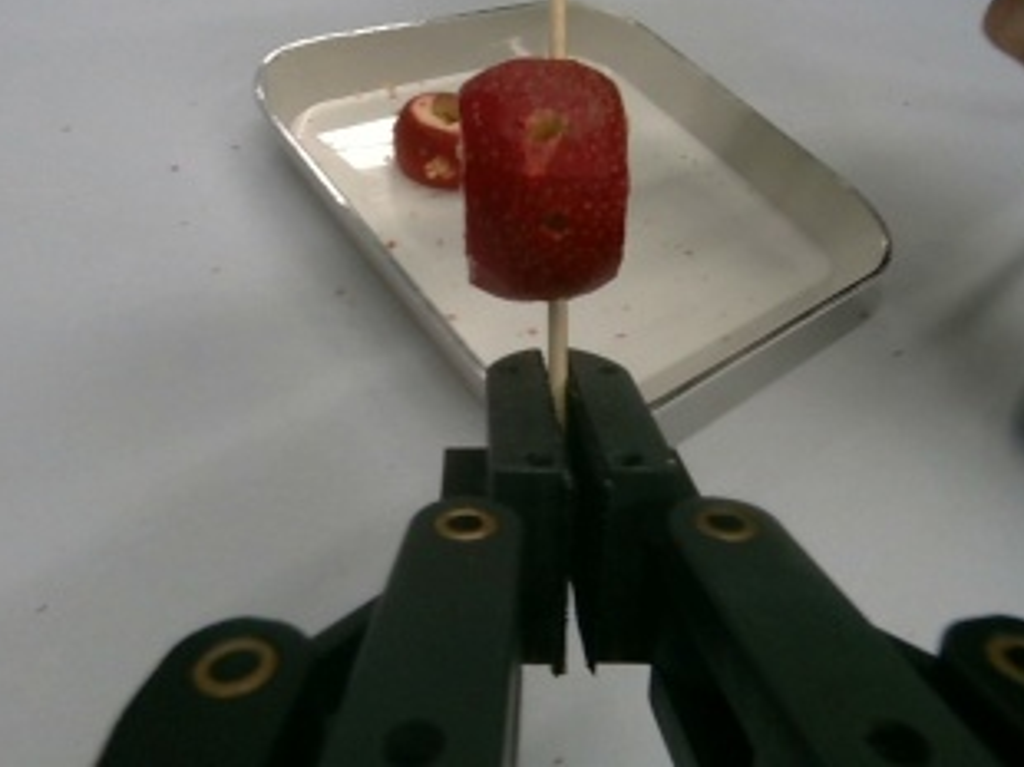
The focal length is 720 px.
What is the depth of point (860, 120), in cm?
29.5
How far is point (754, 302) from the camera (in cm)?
20.6
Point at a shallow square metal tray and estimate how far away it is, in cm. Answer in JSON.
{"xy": [754, 233], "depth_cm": 22.6}
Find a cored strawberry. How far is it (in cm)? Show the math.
Position in the image: (546, 176)
Endpoints: (540, 59), (552, 300)
Apparent span = √((552 - 540)² + (300 - 59)²) = 241 px
Real span ≈ 2.6 cm
Distance = focal length × real span / apparent span = 720 × 2.6 / 241 = 7.8 cm
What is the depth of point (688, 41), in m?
0.307
